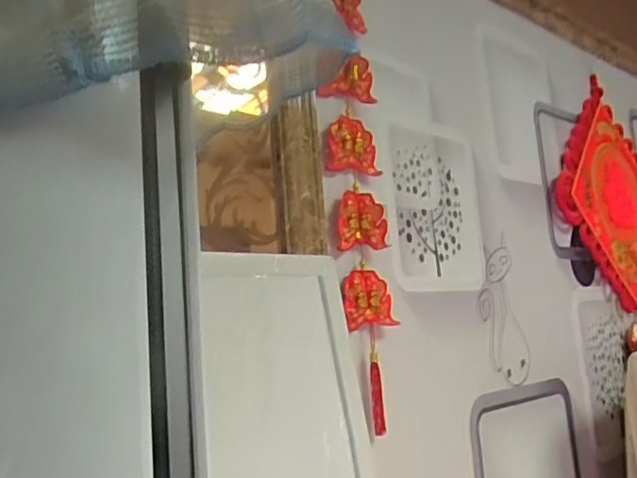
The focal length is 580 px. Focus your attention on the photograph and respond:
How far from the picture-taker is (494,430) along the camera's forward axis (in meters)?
1.253

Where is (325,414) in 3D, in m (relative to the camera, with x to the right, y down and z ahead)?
(0.010, 0.276, 0.917)

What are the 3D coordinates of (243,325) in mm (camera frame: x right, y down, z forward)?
(-110, 126, 846)

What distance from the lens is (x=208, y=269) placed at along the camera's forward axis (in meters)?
0.824

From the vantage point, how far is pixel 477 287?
1272mm

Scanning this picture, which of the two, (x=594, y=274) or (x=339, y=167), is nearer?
(x=339, y=167)

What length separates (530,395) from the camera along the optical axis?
1.352 meters

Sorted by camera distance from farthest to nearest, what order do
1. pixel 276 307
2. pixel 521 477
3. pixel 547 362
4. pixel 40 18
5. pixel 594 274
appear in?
1. pixel 594 274
2. pixel 547 362
3. pixel 521 477
4. pixel 276 307
5. pixel 40 18

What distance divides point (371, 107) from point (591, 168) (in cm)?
85.8

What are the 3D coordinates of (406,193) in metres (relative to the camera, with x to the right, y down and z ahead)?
(0.177, -0.092, 1.171)

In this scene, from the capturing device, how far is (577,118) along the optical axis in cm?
161.3

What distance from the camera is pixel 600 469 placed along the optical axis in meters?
1.468

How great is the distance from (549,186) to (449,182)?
39.6cm

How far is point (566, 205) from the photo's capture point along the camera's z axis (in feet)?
5.040

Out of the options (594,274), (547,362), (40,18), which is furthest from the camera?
(594,274)

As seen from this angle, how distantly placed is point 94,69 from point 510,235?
1.251 meters

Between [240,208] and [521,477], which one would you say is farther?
[521,477]

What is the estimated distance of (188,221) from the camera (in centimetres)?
51.0

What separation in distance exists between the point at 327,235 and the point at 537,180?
0.726 m

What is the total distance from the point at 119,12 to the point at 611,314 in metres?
1.659

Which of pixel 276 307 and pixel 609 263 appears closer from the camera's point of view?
pixel 276 307

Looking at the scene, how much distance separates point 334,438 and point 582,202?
40.77 inches

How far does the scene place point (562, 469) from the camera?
138.7 centimetres
